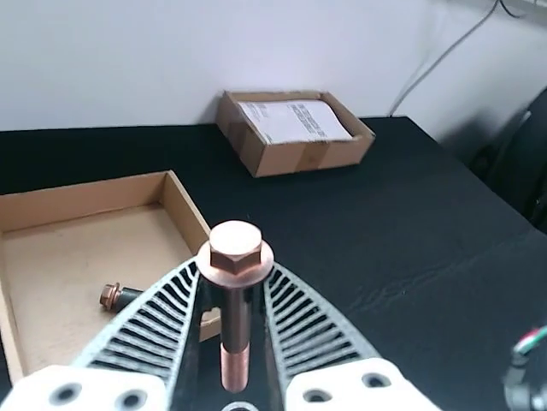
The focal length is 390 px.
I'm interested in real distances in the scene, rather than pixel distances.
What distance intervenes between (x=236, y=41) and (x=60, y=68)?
19.3cm

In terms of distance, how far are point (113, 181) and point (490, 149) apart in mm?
997

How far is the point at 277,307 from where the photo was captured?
0.102 m

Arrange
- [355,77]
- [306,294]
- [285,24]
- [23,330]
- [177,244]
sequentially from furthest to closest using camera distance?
[355,77], [285,24], [177,244], [23,330], [306,294]

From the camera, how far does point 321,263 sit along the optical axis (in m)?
0.422

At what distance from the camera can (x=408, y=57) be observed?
645 millimetres

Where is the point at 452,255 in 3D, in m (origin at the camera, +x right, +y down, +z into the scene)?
(0.248, 0.072, 0.518)

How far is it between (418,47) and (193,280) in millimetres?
655

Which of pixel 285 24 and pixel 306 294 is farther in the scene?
pixel 285 24

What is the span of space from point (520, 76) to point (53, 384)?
104.7 centimetres

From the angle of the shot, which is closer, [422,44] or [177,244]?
[177,244]

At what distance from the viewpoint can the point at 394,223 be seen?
0.528 meters

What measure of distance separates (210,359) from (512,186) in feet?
2.842

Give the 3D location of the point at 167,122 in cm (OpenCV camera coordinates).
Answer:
(-12.2, -9.9, 48.8)

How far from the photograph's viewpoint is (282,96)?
56.3cm

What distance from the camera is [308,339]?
9.0 cm

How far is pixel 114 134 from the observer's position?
1.462 feet

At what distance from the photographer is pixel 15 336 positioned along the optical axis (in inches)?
9.61

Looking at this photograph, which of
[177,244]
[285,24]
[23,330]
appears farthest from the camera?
[285,24]

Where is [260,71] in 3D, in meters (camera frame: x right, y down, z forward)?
(-0.007, -0.170, 0.509)

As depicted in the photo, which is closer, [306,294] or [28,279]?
[306,294]

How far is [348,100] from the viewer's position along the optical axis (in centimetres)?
65.0

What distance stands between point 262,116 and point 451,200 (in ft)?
1.126
